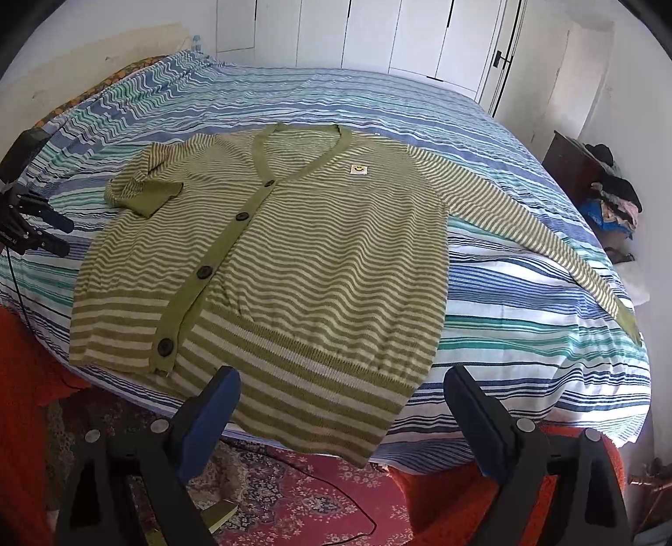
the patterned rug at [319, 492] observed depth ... 0.45 meters
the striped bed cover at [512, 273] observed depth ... 0.26 meters
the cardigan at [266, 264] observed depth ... 0.23 meters
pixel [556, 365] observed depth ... 0.17 meters
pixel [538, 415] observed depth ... 0.15 meters
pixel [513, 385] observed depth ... 0.17 meters
